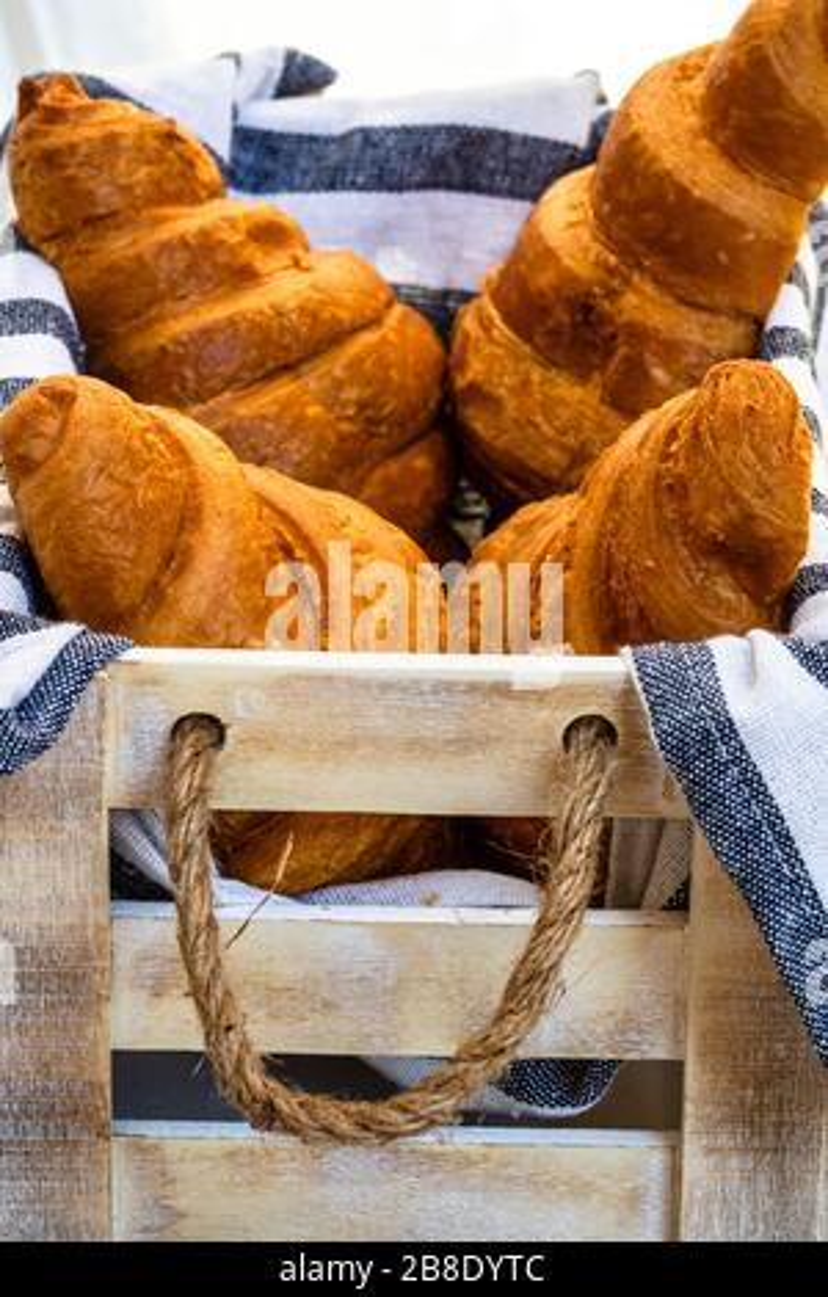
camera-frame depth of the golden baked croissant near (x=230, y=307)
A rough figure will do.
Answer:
around 99 cm
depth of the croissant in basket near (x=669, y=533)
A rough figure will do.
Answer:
around 82 cm
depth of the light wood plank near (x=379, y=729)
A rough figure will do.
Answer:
around 79 cm
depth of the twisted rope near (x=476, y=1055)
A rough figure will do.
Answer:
around 76 cm
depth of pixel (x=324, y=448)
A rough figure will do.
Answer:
around 100 cm
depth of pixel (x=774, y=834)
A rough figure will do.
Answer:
around 76 cm
